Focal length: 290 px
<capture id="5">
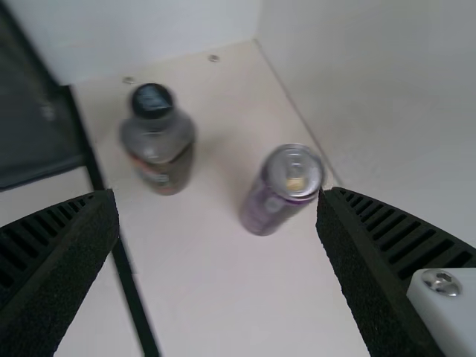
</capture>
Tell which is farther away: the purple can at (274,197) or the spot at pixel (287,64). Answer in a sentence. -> Comparing the purple can at (274,197) with the spot at pixel (287,64), the object at greater depth is the spot at pixel (287,64).
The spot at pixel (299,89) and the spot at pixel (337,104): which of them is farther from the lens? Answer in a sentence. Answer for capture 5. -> Between the spot at pixel (337,104) and the spot at pixel (299,89), the one that lies farther from the camera is the spot at pixel (299,89).
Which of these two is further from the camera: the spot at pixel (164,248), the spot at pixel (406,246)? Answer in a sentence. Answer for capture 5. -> For the spot at pixel (164,248) versus the spot at pixel (406,246), the deeper object is the spot at pixel (164,248).
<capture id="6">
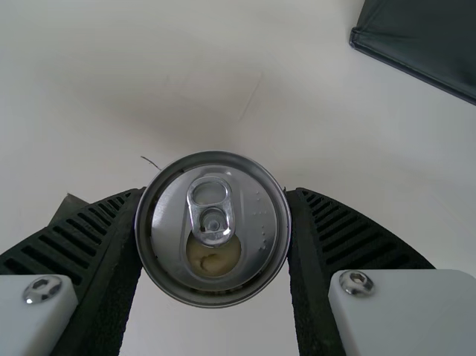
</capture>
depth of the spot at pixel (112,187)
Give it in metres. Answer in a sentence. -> From the viewpoint of this photo, the spot at pixel (112,187) is 0.251 metres away.
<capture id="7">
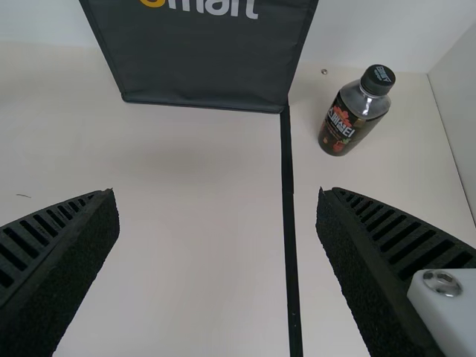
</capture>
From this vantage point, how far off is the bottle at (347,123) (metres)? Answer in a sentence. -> The distance from the camera to the bottle at (347,123) comes out to 0.422 metres.
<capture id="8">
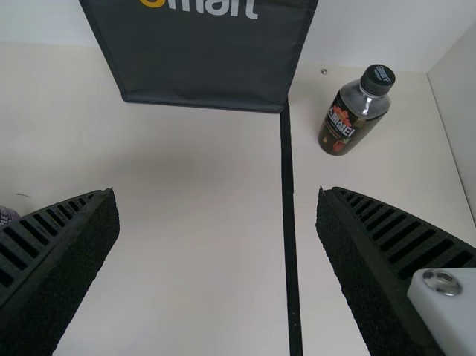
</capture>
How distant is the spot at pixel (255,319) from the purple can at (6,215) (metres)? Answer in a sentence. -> The vector from the purple can at (6,215) to the spot at pixel (255,319) has a length of 0.374 metres.
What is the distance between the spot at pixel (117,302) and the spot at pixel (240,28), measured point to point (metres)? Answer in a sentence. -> A straight line from the spot at pixel (117,302) to the spot at pixel (240,28) would be 0.402 metres long.
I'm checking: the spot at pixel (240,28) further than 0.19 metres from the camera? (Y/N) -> Y.
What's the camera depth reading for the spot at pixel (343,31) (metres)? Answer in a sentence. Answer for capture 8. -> From the lens, the spot at pixel (343,31) is about 0.528 metres away.
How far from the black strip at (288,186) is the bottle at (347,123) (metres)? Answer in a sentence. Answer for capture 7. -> The direct distance between the bottle at (347,123) and the black strip at (288,186) works out to 0.132 metres.
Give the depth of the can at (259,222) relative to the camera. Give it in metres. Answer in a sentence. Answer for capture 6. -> In camera coordinates, the can at (259,222) has a depth of 0.098 metres.
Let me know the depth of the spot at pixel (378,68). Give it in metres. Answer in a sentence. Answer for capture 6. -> The spot at pixel (378,68) lies at roughly 0.282 metres from the camera.
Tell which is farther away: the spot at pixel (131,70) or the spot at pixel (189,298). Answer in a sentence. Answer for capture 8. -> As for the spot at pixel (131,70) and the spot at pixel (189,298), the farther away is the spot at pixel (131,70).
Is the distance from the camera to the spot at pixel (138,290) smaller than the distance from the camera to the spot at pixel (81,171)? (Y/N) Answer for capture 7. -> Y.
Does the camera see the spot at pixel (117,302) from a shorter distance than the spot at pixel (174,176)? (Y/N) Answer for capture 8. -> Y.
